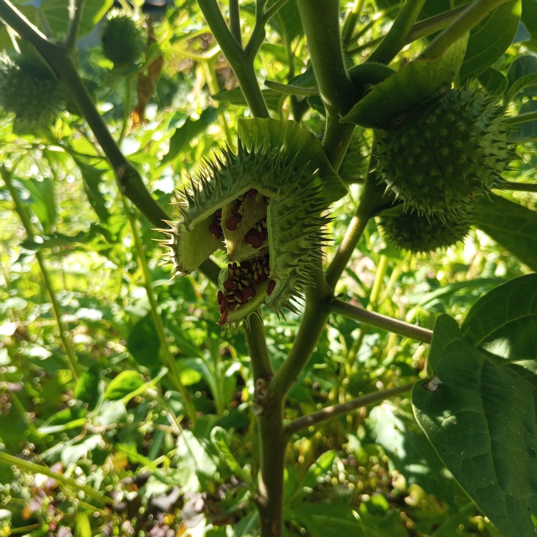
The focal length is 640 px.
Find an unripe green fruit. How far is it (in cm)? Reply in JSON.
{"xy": [445, 153], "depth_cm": 17.4}
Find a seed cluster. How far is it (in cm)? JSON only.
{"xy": [243, 284], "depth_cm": 20.2}
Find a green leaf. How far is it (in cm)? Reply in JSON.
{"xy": [406, 89], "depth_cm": 16.6}
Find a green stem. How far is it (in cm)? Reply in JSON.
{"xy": [159, 322], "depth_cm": 28.6}
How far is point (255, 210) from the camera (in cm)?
20.0
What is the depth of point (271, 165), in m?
0.179
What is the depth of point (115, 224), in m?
0.326
